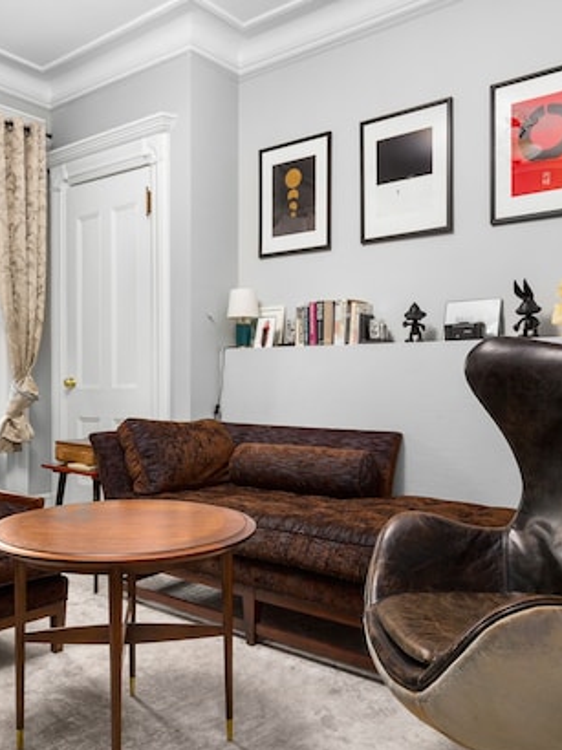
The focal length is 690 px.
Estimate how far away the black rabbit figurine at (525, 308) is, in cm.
301.0
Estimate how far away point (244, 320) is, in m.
4.016
